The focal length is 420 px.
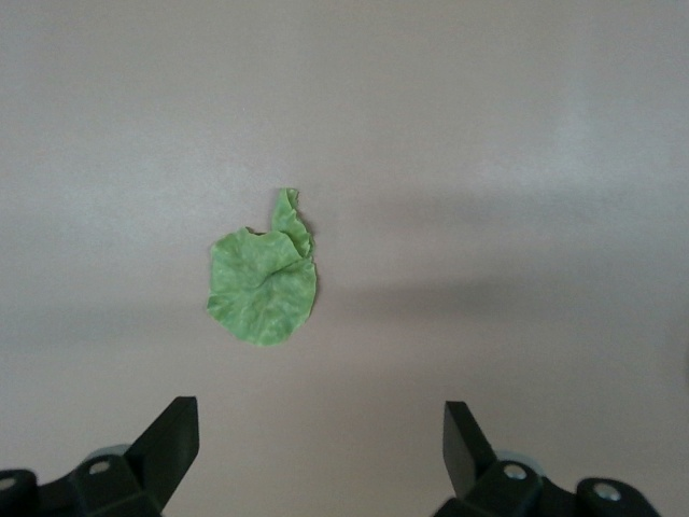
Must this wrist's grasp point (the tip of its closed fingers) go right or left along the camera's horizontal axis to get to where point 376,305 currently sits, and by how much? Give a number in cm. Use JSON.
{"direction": "right", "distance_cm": 3.8}

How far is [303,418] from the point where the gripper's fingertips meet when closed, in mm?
278

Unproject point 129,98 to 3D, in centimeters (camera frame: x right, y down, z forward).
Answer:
(-19.9, -15.0, 37.6)

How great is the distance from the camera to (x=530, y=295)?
41.3 centimetres

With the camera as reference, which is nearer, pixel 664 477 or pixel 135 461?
pixel 135 461

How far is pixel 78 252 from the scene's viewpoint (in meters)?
0.394

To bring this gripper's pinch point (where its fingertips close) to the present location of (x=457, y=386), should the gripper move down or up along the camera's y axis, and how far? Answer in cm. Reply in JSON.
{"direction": "down", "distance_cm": 6.3}

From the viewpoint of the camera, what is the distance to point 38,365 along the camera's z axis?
40.7 cm

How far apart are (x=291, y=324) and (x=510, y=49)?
33.0 cm

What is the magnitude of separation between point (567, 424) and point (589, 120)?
0.306m

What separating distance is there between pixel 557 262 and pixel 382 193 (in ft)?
0.608

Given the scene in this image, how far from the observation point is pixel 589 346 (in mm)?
421

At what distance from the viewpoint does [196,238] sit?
0.396 m

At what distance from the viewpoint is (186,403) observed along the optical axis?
14.3 cm

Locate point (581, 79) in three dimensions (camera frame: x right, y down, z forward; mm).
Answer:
(218, -172, 386)

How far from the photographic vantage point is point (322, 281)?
40.5 cm

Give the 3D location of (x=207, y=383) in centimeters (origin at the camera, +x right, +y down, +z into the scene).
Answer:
(-14.1, 12.1, 41.5)

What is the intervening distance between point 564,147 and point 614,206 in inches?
3.03

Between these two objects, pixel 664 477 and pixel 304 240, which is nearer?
pixel 304 240

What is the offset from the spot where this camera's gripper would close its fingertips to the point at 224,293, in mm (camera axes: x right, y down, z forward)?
(-108, -33, 237)

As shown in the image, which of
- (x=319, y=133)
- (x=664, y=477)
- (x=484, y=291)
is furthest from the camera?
(x=664, y=477)

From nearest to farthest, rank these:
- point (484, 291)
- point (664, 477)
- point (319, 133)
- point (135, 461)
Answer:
point (135, 461)
point (319, 133)
point (484, 291)
point (664, 477)

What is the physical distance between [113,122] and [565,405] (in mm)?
522

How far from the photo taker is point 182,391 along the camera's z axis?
41.6cm

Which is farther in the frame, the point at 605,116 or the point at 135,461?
the point at 605,116

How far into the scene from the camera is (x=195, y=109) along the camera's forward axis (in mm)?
380

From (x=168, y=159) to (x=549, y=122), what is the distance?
0.358 m
